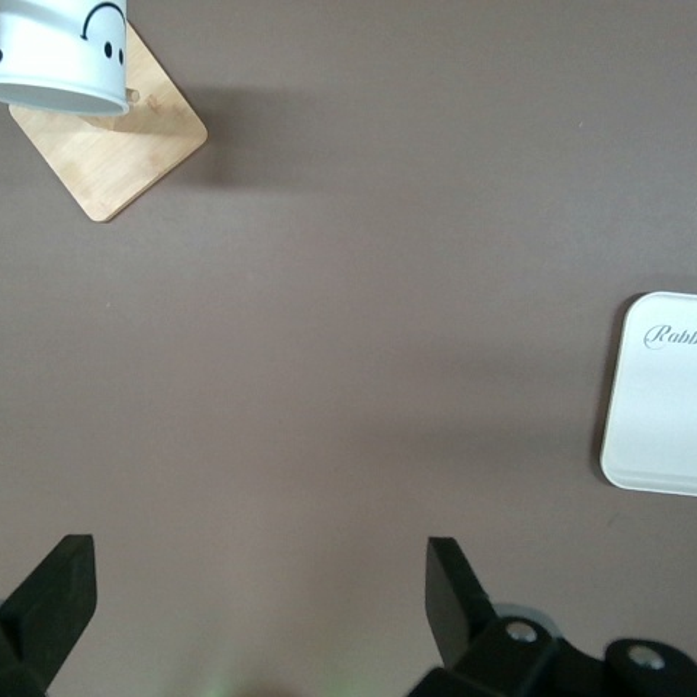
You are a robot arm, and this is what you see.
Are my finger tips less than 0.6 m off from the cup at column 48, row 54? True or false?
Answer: true
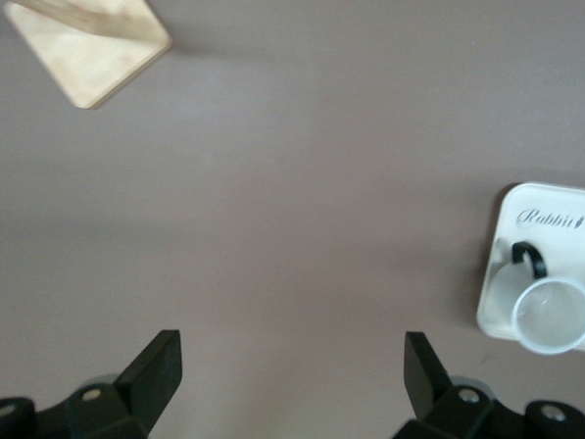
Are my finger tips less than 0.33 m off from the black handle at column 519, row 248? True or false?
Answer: false
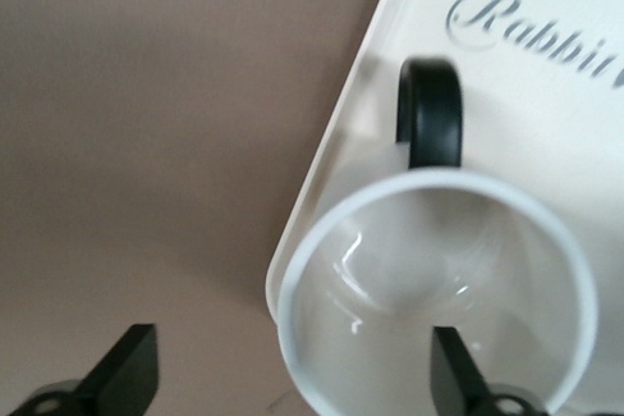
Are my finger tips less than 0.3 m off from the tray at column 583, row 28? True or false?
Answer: true
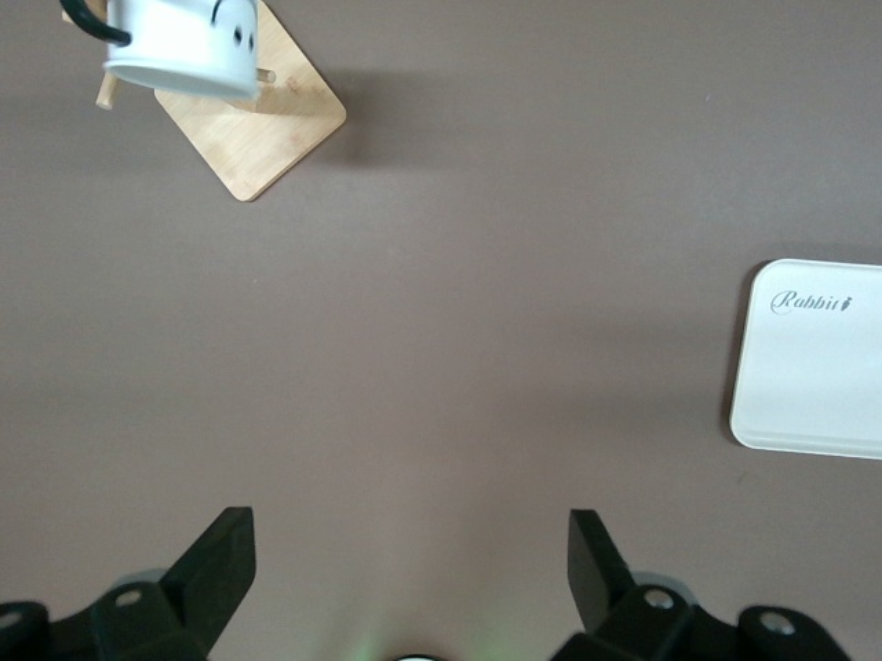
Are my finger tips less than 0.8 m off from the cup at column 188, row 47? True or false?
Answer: true
